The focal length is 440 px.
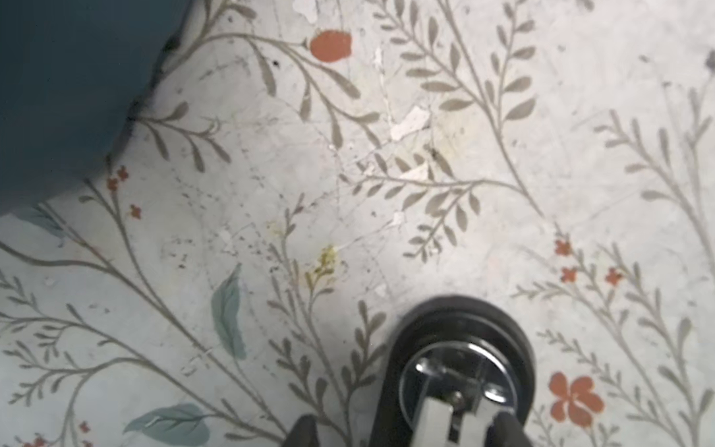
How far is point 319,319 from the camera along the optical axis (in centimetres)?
12.8

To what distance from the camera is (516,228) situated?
0.345 ft

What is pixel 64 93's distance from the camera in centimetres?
9.1

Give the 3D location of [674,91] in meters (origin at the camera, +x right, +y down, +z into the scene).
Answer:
(0.068, -0.027, 0.087)

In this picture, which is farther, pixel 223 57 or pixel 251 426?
pixel 251 426

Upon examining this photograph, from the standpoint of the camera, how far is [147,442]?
0.16 m

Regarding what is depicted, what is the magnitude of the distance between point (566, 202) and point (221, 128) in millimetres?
90

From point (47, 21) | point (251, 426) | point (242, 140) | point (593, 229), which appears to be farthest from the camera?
point (251, 426)

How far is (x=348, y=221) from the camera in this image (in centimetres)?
11.8

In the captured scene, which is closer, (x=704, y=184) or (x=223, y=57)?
(x=704, y=184)

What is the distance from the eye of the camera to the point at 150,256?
140 mm

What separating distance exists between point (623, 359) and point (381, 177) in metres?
0.07

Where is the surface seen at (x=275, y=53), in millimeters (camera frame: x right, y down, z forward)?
(-20, -40, 112)

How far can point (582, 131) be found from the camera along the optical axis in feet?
0.31

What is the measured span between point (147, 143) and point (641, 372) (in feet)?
0.46

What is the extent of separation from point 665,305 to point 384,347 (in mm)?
70

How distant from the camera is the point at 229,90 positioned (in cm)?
11.8
